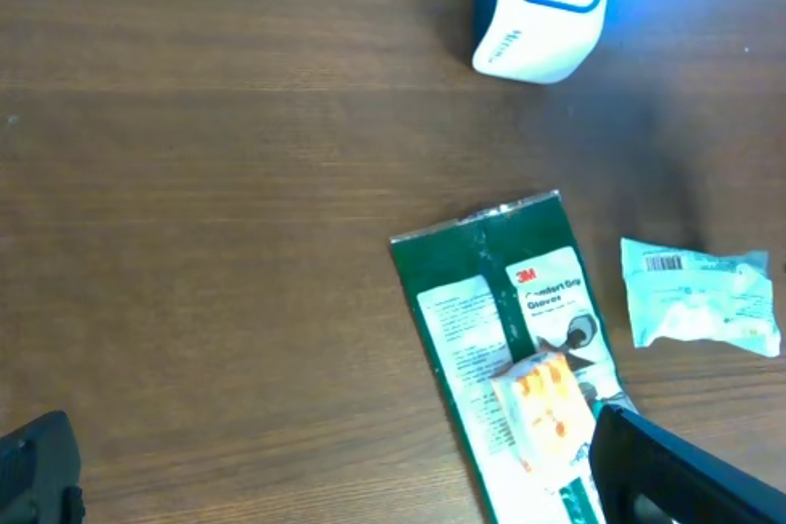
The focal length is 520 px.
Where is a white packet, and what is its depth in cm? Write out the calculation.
Pixel: (698, 293)
Opposite edges: (627, 292), (771, 303)
Size in pixels = sqrt((771 - 627)**2 + (303 - 292)**2) = 144 px
Actual size ~ 10.8 cm
Depth = focal length * actual size / size in pixels = 520 * 10.8 / 144 = 39.0 cm
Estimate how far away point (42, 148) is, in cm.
34.5
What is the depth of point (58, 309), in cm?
32.3
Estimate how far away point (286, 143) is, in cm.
38.4
